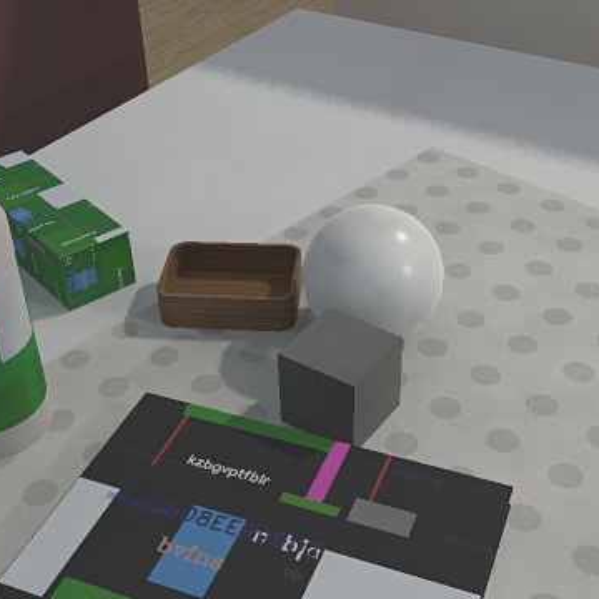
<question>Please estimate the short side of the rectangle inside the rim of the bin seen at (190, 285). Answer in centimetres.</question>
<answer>4.5</answer>
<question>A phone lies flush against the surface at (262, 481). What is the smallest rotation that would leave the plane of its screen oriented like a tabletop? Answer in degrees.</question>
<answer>0</answer>
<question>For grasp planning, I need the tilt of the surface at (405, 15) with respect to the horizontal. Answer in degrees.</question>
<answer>90</answer>
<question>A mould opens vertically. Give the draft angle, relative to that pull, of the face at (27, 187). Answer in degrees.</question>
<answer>90</answer>
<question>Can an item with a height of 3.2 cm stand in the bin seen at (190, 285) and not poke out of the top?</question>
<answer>no</answer>
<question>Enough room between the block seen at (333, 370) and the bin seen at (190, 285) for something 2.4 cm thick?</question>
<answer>yes</answer>
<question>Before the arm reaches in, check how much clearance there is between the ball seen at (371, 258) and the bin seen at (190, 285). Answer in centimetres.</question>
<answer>0.7</answer>
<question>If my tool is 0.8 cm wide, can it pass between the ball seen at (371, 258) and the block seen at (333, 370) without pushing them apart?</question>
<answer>no</answer>
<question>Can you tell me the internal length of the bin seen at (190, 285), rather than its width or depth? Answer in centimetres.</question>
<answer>6.4</answer>
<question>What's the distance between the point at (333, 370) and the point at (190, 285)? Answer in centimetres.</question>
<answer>14.0</answer>
